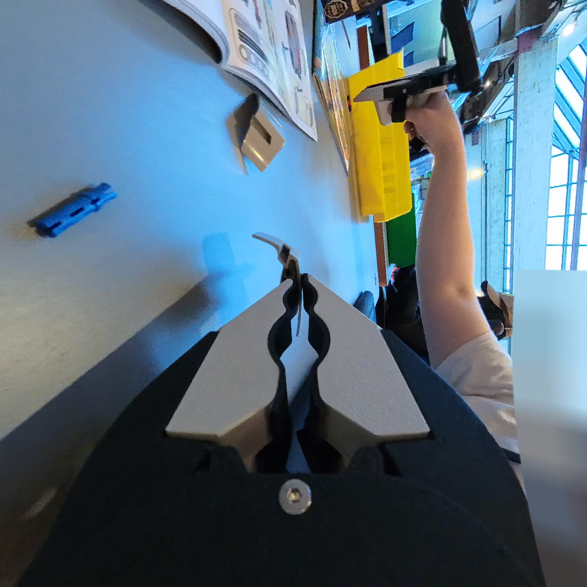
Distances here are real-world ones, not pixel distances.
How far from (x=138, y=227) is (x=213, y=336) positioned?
0.161ft

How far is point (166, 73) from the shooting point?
122 mm

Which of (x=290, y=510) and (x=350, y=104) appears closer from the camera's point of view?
(x=290, y=510)

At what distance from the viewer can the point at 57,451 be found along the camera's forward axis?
0.247 feet

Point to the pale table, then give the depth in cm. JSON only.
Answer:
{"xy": [152, 152], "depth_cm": 11.2}

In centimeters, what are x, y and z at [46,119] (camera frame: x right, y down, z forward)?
(-6.7, -4.8, 8.1)

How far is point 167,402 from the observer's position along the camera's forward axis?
0.07 m

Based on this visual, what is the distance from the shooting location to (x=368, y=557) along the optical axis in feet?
0.14

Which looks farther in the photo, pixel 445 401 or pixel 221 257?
pixel 221 257

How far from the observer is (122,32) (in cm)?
10.4

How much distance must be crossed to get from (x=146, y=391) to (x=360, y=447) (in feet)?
0.19

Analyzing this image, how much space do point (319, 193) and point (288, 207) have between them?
0.10 metres

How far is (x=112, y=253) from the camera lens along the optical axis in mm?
94

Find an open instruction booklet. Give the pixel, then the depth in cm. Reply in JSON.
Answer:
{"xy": [259, 37], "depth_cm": 18.0}

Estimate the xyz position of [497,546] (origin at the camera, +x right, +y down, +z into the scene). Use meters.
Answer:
(0.032, 0.040, 0.041)

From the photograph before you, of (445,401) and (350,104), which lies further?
(350,104)

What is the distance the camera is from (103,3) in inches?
3.89

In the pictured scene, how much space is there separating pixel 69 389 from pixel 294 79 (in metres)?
0.29

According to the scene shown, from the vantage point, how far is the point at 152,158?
4.42 inches
